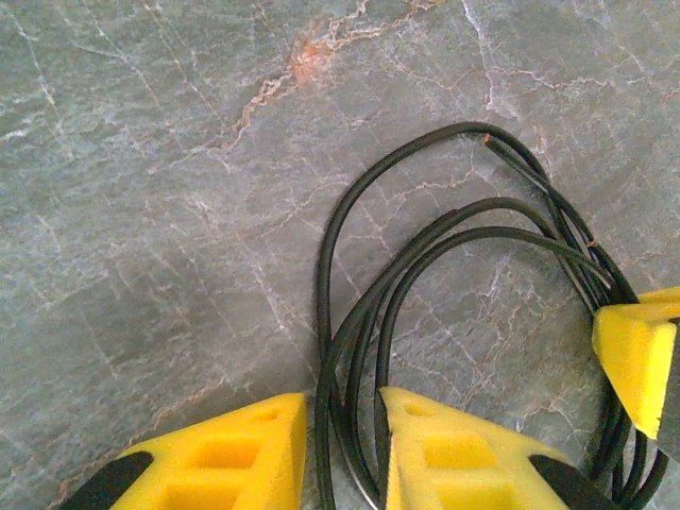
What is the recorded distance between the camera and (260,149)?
10.5 cm

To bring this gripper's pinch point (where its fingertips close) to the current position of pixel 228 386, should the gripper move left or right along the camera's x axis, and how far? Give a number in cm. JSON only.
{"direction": "left", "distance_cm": 2.6}

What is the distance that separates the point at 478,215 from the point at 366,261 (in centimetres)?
4.2

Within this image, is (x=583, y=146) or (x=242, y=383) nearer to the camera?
(x=242, y=383)

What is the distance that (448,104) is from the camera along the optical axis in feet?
0.426

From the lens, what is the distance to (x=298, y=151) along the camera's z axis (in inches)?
4.29

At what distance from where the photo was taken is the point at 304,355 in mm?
104

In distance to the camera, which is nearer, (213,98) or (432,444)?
(432,444)

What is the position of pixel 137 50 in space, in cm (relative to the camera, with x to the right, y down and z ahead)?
(-4.6, -4.8, 9.6)

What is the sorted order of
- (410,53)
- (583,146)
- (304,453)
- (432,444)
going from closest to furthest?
(432,444) < (304,453) < (410,53) < (583,146)

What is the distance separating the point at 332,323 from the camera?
108 mm

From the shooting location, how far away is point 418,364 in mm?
116

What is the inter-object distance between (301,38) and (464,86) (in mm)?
55

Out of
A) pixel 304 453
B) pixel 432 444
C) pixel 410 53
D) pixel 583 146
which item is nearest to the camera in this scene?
pixel 432 444

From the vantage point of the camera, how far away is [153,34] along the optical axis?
0.098 meters

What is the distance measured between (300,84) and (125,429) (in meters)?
0.093

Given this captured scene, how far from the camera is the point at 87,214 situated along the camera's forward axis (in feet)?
0.292

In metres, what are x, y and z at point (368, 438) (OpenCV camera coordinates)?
(0.009, 0.047, 0.108)

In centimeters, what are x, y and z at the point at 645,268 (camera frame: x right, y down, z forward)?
(11.8, 0.5, 15.8)

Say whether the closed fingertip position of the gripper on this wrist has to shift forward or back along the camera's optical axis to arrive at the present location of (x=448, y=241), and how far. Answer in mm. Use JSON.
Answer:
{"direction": "forward", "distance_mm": 25}

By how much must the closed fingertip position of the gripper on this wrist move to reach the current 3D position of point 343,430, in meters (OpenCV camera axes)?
(0.001, 0.008, 0.009)

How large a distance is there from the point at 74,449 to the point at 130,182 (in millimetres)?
57

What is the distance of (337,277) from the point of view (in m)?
0.109

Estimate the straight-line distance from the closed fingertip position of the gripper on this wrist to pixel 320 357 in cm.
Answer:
1.5

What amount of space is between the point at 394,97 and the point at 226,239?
0.065 metres

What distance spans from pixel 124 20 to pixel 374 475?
0.415 feet

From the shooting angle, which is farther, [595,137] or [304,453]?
[595,137]
